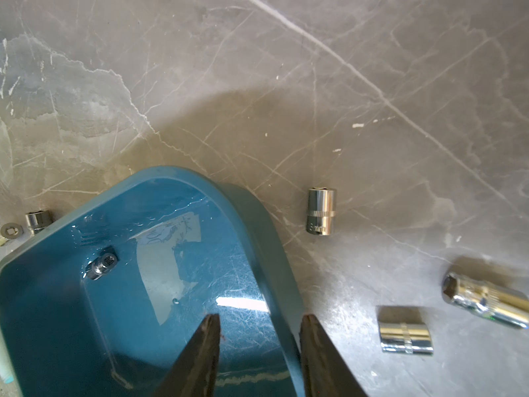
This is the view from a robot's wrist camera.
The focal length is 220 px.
How far forward is the box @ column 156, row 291, measured from the fingertips along where the gripper points? approx. 8.1 cm
Which direction, left or right, aligns the end effector with the box? left
